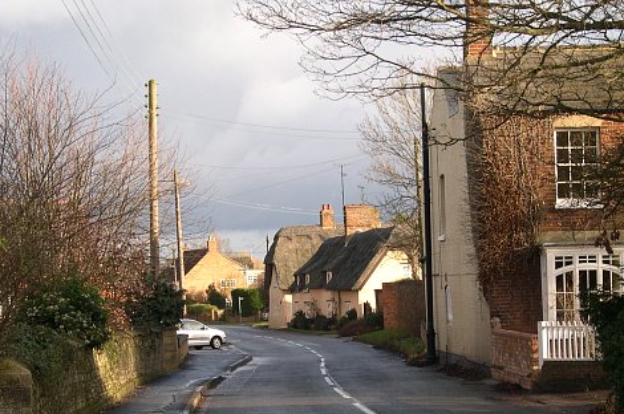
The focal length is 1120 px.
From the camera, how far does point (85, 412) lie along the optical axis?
18979 mm

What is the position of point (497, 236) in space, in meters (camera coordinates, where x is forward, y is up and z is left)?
(29.64, -0.79, -4.90)

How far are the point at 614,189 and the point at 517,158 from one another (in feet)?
47.7

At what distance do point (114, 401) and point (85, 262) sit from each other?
9.70 feet

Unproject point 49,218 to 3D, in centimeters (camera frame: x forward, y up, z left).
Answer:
(1840, -18, 429)

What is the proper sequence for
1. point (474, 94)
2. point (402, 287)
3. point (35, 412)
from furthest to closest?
1. point (402, 287)
2. point (474, 94)
3. point (35, 412)

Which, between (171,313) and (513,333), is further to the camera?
(171,313)

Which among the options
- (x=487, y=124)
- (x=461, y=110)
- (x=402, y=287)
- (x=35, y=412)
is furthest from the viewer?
(x=402, y=287)

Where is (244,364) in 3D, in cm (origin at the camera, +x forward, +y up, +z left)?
(4143, -581, 247)

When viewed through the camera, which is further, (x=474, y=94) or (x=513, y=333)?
(x=513, y=333)

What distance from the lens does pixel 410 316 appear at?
52.2 metres

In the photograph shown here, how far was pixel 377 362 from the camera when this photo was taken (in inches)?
1546

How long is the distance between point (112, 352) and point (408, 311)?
101 ft

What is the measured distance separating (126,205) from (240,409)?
543cm

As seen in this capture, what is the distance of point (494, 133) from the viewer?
29.5 m

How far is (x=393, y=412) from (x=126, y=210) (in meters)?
7.90

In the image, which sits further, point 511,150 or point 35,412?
point 511,150

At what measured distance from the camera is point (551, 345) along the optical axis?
24.4 m

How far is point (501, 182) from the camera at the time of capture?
2949 cm

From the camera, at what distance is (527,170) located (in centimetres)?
2932

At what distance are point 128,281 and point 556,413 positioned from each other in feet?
39.8

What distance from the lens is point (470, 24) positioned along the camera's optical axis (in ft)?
46.4

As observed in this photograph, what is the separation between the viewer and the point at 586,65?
14632 mm
